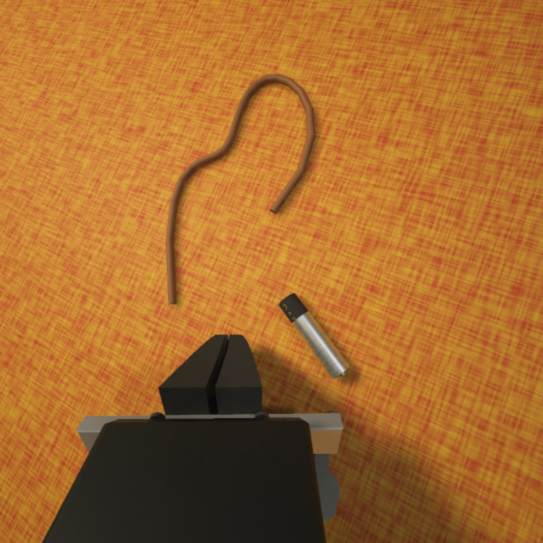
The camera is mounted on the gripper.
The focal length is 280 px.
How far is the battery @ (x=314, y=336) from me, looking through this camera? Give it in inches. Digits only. 5.3
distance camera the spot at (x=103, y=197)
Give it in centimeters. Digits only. 19.0
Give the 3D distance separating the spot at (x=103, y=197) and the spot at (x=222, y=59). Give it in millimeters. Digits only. 122
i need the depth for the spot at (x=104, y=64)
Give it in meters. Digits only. 0.213
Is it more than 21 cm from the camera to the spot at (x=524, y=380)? Nope
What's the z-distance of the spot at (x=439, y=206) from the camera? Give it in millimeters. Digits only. 143
